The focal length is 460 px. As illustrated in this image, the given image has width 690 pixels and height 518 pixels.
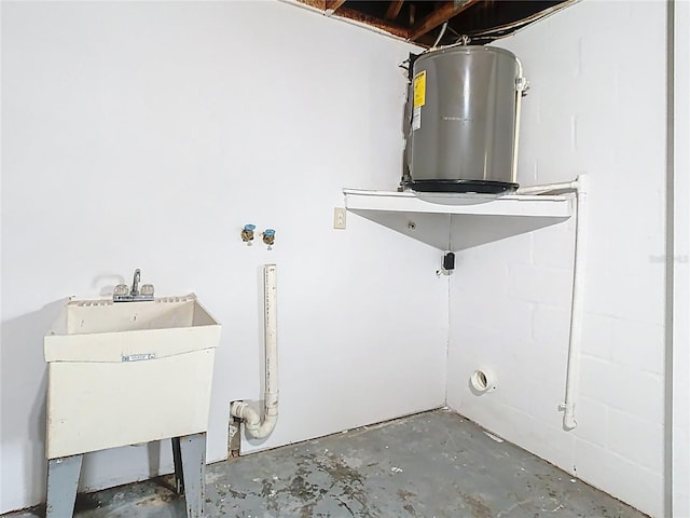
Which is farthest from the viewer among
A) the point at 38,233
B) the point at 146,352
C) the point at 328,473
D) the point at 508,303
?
the point at 508,303

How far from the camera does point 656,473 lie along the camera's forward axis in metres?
1.77

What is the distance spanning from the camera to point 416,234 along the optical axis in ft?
8.53

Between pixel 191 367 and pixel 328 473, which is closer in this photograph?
pixel 191 367

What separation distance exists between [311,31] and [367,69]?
1.13 feet

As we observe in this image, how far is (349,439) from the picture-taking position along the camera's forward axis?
233 cm

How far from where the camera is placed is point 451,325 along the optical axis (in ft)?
8.96

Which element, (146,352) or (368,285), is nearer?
(146,352)

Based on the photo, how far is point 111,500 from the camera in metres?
1.80

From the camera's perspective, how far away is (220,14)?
199cm

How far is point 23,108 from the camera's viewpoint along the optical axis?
1654mm

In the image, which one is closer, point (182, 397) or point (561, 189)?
point (182, 397)

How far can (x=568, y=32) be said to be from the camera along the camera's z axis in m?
2.07

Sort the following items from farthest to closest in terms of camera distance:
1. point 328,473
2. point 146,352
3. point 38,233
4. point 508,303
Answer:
point 508,303
point 328,473
point 38,233
point 146,352

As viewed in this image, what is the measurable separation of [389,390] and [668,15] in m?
2.06

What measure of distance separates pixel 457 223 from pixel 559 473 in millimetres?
1339

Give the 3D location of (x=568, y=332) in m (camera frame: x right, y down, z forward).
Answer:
(1.00, 0.33, 2.08)

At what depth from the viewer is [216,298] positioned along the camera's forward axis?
2.04m

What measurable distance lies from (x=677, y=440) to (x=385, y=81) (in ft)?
6.64

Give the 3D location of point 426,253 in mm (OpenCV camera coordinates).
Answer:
(465, -34, 2650)

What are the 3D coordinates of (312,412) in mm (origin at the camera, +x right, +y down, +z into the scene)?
(-164, 767, 2316)

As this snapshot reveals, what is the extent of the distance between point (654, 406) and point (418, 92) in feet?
5.17

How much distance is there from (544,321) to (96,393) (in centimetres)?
187
